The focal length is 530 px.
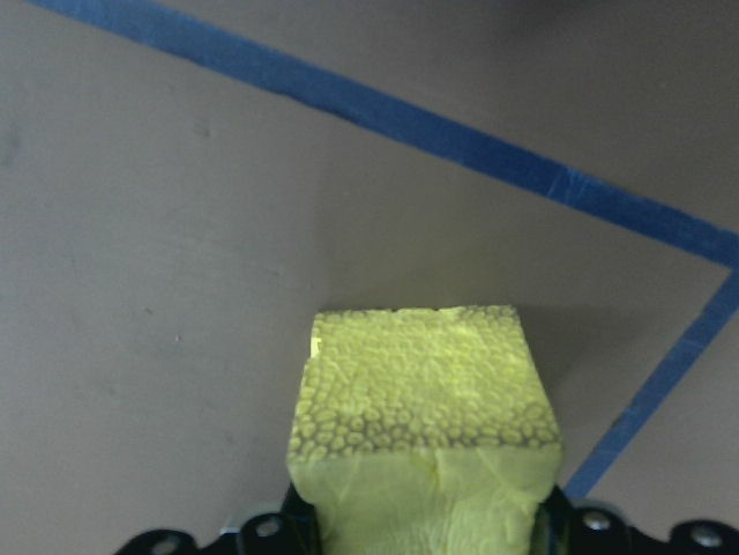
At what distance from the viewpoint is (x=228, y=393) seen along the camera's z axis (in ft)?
0.583

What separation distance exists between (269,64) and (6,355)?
12.8cm

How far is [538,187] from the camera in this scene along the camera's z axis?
14.4 centimetres

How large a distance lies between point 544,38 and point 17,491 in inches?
9.28

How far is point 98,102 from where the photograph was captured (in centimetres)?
13.5

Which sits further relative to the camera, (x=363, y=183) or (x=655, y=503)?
(x=655, y=503)

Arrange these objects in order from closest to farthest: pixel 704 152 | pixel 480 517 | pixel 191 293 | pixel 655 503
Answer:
pixel 480 517 < pixel 704 152 < pixel 191 293 < pixel 655 503

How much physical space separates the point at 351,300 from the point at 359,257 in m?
0.015

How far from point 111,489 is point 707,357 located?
8.43 inches

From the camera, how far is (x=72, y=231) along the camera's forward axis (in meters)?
0.151

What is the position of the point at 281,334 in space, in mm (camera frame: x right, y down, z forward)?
(-30, 19, 167)

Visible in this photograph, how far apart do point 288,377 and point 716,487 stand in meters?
0.163

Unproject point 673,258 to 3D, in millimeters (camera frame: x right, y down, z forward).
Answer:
(86, -5, 153)

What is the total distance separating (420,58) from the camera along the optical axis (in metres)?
0.129

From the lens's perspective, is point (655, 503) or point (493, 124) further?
point (655, 503)

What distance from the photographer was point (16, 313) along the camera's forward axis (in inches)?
6.45

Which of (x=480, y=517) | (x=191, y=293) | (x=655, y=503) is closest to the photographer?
(x=480, y=517)

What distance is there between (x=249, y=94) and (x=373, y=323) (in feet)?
0.229

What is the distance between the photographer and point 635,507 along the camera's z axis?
20.2cm

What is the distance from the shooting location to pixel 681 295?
15.9 cm

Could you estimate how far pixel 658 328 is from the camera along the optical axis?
16.4cm

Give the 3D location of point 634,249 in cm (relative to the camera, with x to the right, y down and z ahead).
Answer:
(7.4, -0.7, 15.2)

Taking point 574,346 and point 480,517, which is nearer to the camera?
point 480,517
